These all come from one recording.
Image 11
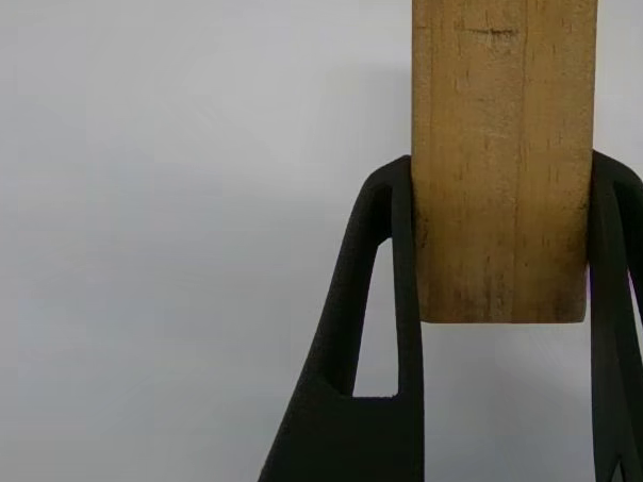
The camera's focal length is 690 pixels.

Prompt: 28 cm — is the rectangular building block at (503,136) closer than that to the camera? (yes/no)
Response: yes

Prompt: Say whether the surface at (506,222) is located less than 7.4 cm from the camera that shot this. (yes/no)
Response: no

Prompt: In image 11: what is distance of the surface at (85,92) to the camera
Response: about 20.2 cm

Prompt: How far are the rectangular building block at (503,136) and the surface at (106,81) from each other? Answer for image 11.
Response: about 12.7 cm

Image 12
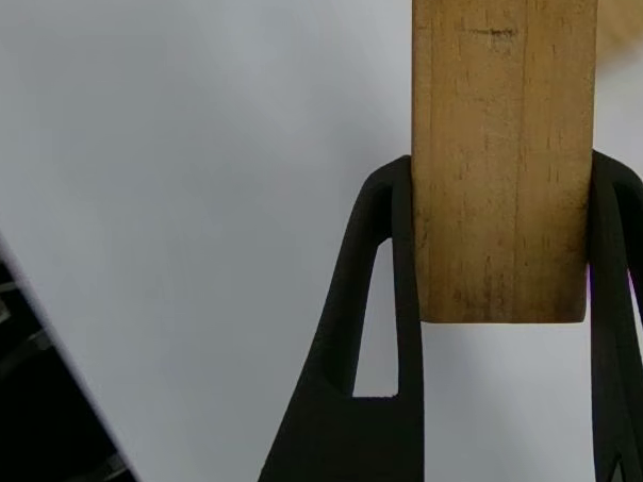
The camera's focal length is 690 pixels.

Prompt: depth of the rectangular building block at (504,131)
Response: about 11.6 cm

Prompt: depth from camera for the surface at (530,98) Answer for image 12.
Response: about 11.4 cm

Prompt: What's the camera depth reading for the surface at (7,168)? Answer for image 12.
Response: about 26.6 cm

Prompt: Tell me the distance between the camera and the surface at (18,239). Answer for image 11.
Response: about 20.4 cm

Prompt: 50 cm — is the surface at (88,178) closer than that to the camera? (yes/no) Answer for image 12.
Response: yes

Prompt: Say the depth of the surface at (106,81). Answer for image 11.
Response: about 20.2 cm

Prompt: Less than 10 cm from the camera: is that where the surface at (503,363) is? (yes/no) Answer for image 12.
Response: no

